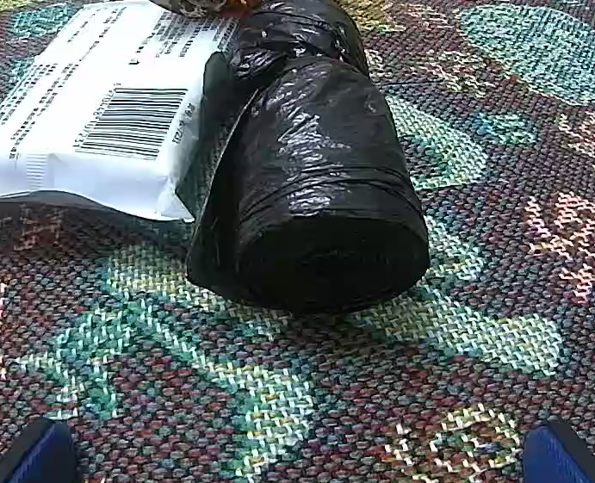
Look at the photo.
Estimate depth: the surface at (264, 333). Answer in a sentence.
Relative to the camera, the surface at (264, 333) sits at a depth of 12.8 cm.

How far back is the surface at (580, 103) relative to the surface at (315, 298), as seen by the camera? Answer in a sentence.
With the surface at (315, 298) set to zero depth, the surface at (580, 103) sits at 6.9 cm.

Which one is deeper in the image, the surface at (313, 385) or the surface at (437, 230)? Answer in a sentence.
Of the surface at (437, 230) and the surface at (313, 385), the camera is farther from the surface at (437, 230).

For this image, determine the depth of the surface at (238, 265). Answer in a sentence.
The z-distance from the camera to the surface at (238, 265) is 11.7 cm.

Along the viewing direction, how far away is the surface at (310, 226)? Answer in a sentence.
From the lens, the surface at (310, 226) is about 10.7 cm away.

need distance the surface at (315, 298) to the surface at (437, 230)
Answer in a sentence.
The vector from the surface at (315, 298) to the surface at (437, 230) has a length of 4.7 cm.

